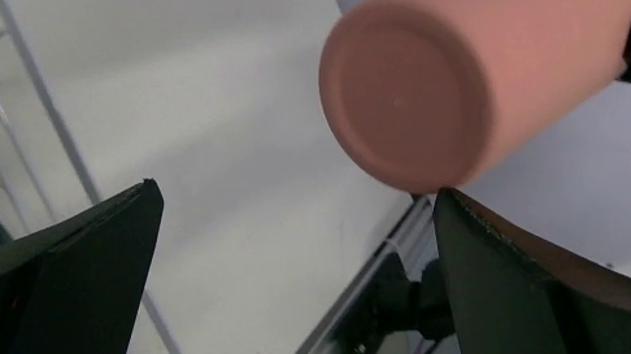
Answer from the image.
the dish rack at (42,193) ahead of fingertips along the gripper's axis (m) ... 0.116
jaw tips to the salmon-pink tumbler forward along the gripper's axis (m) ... 0.015
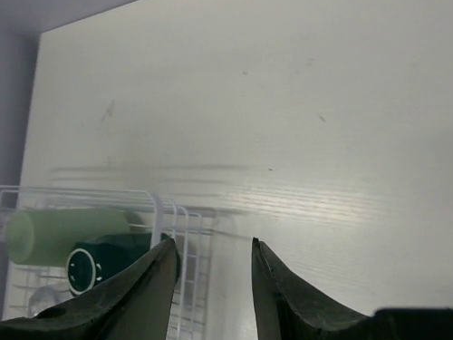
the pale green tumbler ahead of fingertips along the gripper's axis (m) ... 0.135
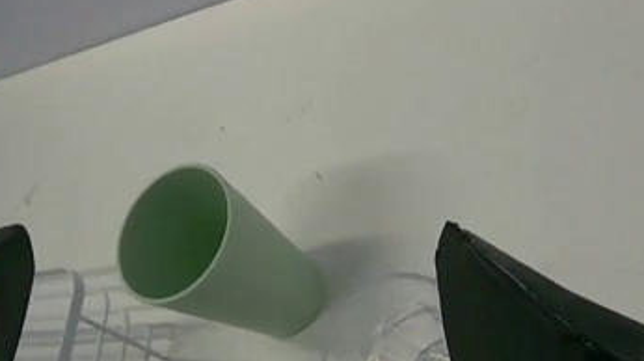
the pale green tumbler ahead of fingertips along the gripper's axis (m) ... 0.178
